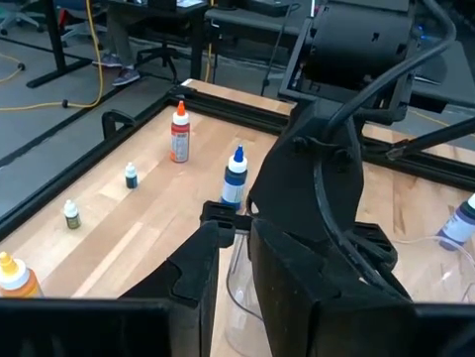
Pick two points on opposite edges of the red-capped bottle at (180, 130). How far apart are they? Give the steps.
Actual size: about 11.8 cm
Edge pixels: (179, 162), (181, 101)
Size in pixels = sqrt((181 - 179)^2 + (162 - 101)^2) = 61 px
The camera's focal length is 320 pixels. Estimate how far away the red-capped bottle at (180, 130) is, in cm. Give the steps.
Distance = focal length * actual size / size in pixels = 320 * 11.8 / 61 = 61.9 cm
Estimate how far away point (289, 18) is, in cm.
105.8
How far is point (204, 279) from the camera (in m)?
0.07
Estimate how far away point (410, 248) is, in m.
0.53
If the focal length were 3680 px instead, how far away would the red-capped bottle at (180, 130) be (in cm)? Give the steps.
Distance = focal length * actual size / size in pixels = 3680 * 11.8 / 61 = 711.9 cm
